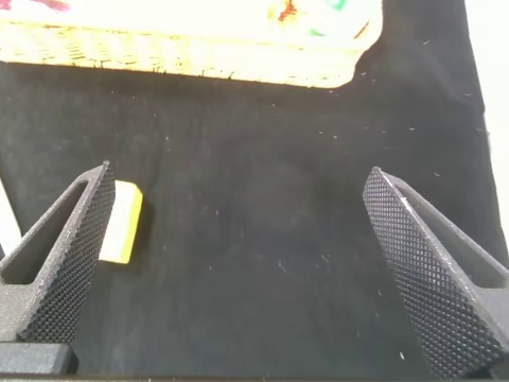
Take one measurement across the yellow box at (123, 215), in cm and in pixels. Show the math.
True span ≈ 7.0 cm
Edges: (114, 262), (130, 183)
Apparent span = √((130 − 114)² + (262 − 183)²) = 81 px
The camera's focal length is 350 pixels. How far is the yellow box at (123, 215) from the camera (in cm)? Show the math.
Depth = focal length × true span ÷ apparent span = 350 × 7.0 ÷ 81 = 30.2 cm
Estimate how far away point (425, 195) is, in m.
0.330
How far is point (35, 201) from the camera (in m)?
0.330
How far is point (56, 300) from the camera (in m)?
0.082
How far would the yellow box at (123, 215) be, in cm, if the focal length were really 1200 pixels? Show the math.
Depth = focal length × true span ÷ apparent span = 1200 × 7.0 ÷ 81 = 103.7 cm
